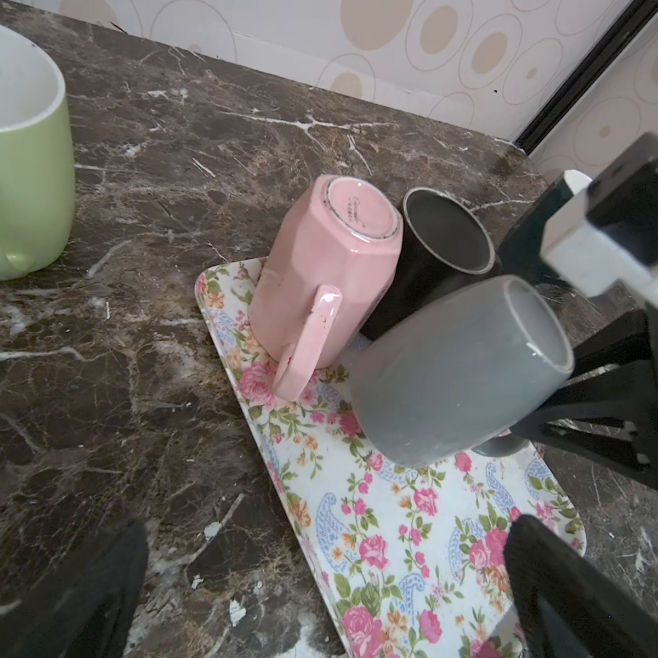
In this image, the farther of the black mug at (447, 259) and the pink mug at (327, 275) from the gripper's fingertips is the black mug.
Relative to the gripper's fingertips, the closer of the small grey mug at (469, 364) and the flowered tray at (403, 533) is the small grey mug.
